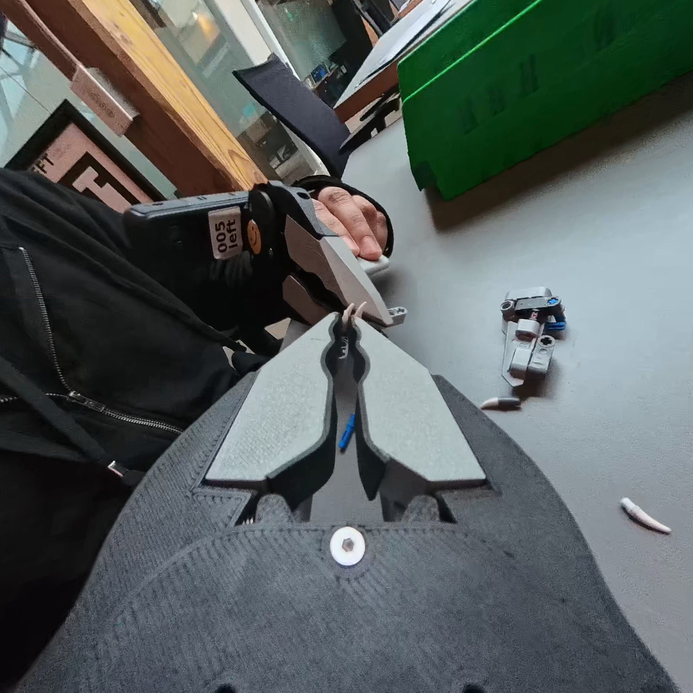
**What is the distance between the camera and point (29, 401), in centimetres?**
approximately 23.9 cm

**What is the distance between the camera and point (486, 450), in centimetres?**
approximately 7.1 cm

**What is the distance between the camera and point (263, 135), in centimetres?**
approximately 385.5 cm

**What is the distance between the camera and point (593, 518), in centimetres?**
approximately 11.2 cm

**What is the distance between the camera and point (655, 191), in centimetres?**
approximately 17.9 cm

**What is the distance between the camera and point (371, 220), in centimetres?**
approximately 23.1 cm

